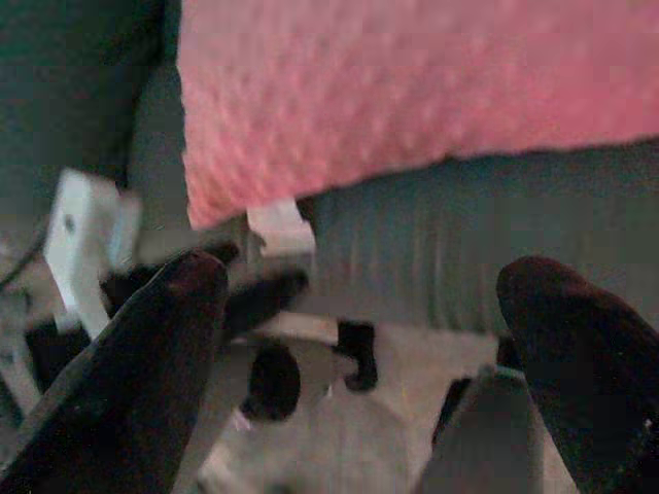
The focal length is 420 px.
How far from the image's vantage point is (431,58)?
175mm

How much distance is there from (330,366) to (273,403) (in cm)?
21.5

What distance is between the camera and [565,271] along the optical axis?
0.290ft

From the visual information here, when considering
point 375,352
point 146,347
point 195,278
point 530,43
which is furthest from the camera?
point 375,352

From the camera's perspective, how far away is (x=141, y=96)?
379 mm

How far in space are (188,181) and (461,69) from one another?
0.625 feet

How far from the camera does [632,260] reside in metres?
0.212

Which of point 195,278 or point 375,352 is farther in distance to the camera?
point 375,352

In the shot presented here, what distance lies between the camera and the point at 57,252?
183 mm

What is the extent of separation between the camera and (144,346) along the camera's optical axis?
6.4 centimetres

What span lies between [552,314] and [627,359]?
0.016 meters

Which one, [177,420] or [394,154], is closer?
[177,420]

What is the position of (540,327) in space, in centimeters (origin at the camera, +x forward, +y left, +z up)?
(8.1, -4.1, -1.7)

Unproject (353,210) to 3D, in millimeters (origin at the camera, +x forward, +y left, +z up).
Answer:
(272, -16, 21)

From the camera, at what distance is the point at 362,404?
77.1 cm

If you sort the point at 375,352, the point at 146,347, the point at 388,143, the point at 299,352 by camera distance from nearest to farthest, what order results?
1. the point at 146,347
2. the point at 388,143
3. the point at 299,352
4. the point at 375,352

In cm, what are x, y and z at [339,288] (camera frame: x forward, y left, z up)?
(29.5, -0.7, -3.3)

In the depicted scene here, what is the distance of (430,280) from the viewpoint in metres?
0.263

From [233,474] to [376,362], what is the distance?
435 mm

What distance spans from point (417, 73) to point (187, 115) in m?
0.161

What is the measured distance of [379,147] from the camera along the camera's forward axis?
209 millimetres

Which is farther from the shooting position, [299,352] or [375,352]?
[375,352]

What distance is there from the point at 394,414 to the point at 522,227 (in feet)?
1.962
